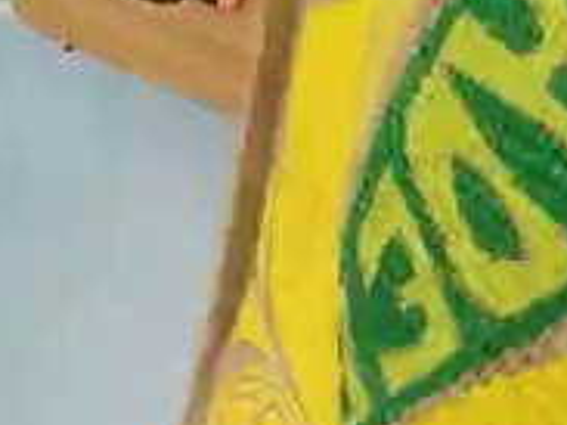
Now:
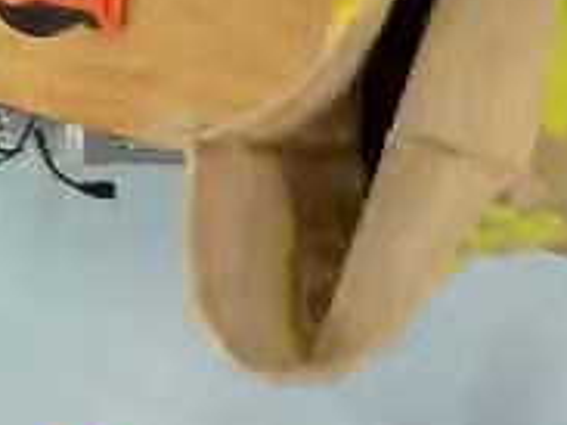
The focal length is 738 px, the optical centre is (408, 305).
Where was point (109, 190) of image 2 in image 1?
hidden
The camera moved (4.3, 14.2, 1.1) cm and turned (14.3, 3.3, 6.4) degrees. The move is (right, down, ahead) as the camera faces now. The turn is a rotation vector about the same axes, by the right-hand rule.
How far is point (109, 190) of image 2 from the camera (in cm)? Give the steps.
In image 1: hidden, so can't triangulate
Depth ~ 127.4 cm
